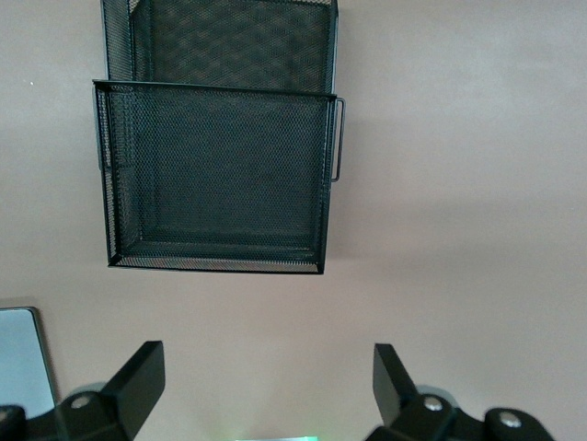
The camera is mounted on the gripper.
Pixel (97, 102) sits 0.369 m from the camera.
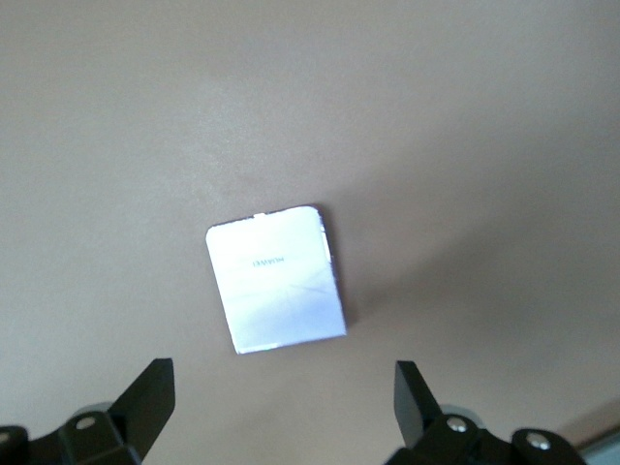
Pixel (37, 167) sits 0.254 m from the camera.
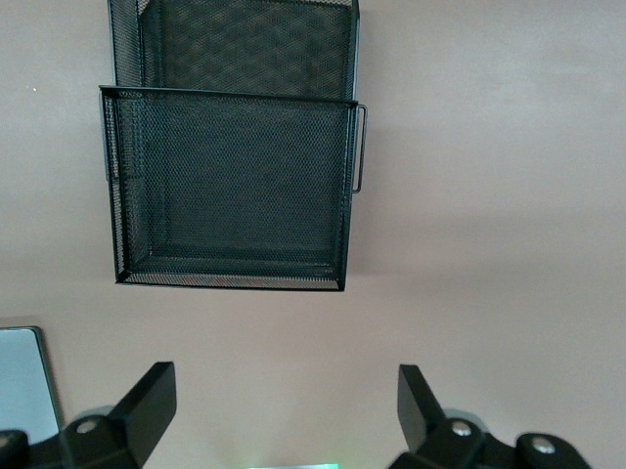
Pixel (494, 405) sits 0.632 m from the camera.
